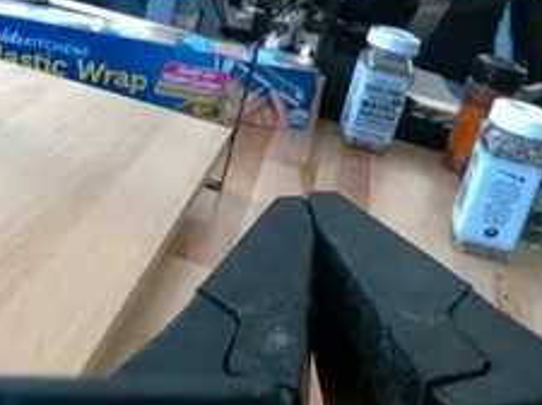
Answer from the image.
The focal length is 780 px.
1. After exchanging the two side halves of this picture, would the right half contain the white-lidded jar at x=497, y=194?
No.
2. Suppose someone pokes the white-lidded jar so it slides right in the picture; does it go away from the centre or toward the centre of the frame?
Away from the centre.
